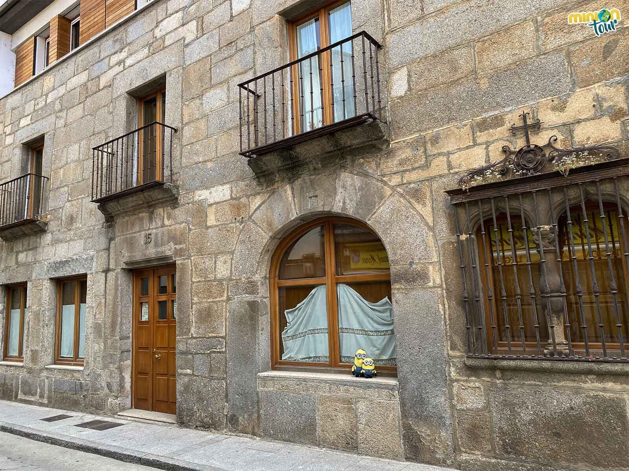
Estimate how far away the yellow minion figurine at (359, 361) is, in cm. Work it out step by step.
Endpoints: (362, 349), (354, 376)
Real size ≈ 28.7 cm
Apparent size = √((362 - 354)² + (376 - 349)²) = 28 px
Focal length ≈ 470 px
Distance from the camera = focal length × real size / apparent size = 470 × 28.7 / 28 = 481.8 cm
